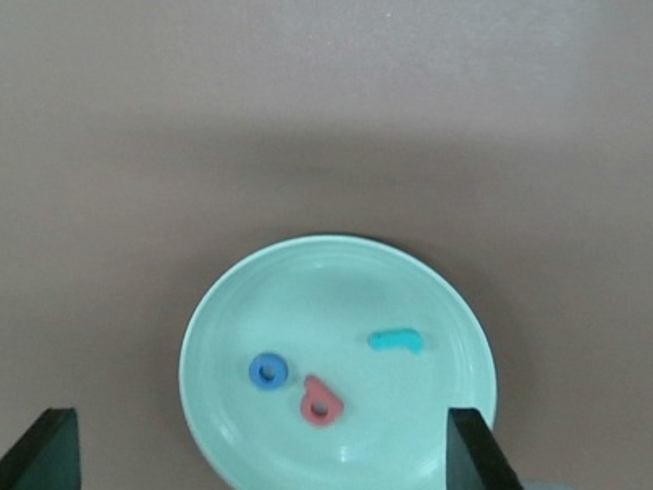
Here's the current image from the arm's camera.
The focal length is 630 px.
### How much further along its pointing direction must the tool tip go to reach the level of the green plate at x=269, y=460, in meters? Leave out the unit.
0.249

